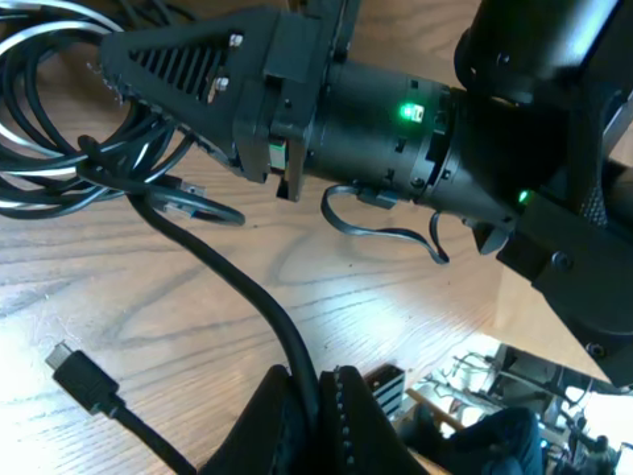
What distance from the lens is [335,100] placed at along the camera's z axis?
0.170 metres

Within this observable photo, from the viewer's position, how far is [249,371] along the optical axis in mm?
380

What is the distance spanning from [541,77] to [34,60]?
0.230 metres

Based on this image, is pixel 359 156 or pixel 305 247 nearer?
pixel 359 156

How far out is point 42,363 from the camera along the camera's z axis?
251 mm

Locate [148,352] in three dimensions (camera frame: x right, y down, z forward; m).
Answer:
(-0.119, 0.082, 0.302)

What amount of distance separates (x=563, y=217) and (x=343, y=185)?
8.8 cm

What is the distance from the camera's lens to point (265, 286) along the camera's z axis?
14.60 inches

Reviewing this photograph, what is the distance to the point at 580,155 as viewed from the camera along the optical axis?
15.1 centimetres

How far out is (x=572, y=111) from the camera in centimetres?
15.4

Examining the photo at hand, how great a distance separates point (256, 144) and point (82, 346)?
19.0 cm

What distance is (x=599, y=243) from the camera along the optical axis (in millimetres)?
143

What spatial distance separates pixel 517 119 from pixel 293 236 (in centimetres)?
23.6

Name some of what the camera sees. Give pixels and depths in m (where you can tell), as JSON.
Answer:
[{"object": "loose plug", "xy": [75, 376], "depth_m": 0.265}, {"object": "single black cable", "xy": [236, 279]}]

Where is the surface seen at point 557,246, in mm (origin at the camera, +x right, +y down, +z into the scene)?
(85, 3, 151)

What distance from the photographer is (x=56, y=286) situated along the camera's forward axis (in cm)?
24.7

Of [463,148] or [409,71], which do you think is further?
[409,71]

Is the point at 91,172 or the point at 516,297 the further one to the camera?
the point at 516,297
